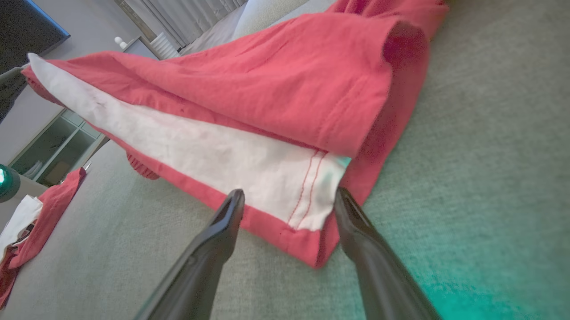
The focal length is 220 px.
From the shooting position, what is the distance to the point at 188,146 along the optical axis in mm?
142

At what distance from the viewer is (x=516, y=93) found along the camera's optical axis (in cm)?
8.5

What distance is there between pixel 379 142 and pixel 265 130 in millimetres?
58

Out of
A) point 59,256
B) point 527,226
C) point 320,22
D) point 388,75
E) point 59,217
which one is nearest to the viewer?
point 527,226

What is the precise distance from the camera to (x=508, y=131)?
80mm

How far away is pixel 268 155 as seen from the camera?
0.123m

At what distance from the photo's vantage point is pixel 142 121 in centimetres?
15.7

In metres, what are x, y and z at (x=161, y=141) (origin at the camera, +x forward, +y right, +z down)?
(0.148, -0.084, -0.024)

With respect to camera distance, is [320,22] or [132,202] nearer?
[320,22]

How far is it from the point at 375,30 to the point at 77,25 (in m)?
3.450

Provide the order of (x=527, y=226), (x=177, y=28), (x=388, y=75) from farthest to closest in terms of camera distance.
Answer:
1. (x=177, y=28)
2. (x=388, y=75)
3. (x=527, y=226)

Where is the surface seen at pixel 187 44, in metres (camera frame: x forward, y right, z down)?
(3.447, -1.553, -2.125)

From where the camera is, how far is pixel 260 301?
0.100 m

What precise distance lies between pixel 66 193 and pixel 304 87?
428mm

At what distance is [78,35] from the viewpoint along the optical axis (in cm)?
217.8

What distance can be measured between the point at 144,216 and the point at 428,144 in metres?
0.204

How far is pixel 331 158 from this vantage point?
10.5cm

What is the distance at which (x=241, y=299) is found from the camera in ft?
0.344

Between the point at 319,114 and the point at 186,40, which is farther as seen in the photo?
the point at 186,40

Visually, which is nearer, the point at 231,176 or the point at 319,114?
the point at 319,114

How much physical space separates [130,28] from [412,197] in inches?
153.07

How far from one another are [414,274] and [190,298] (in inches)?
2.89

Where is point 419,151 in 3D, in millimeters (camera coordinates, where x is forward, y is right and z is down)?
(94, 58, -11)
